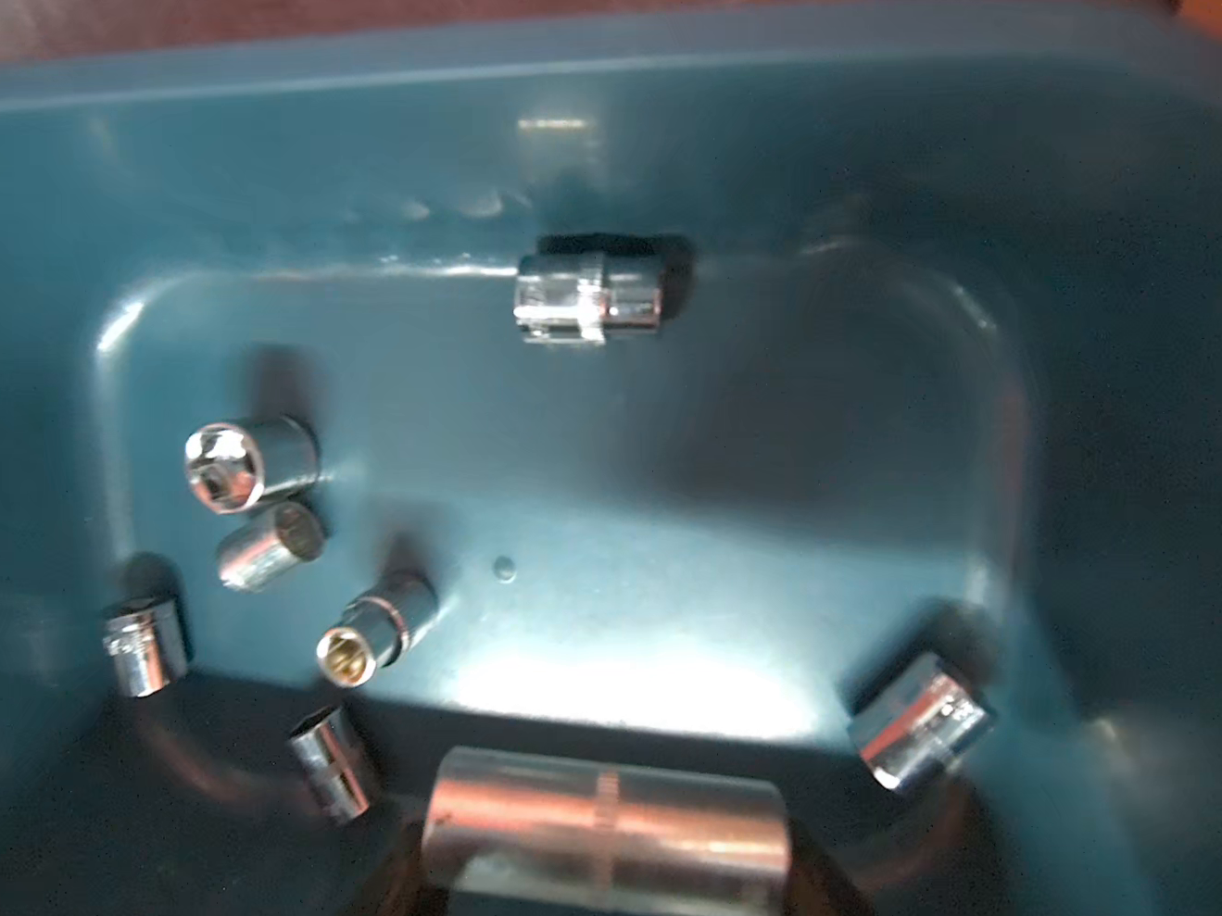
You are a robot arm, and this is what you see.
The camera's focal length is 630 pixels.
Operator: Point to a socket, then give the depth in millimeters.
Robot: (603, 829), 82 mm
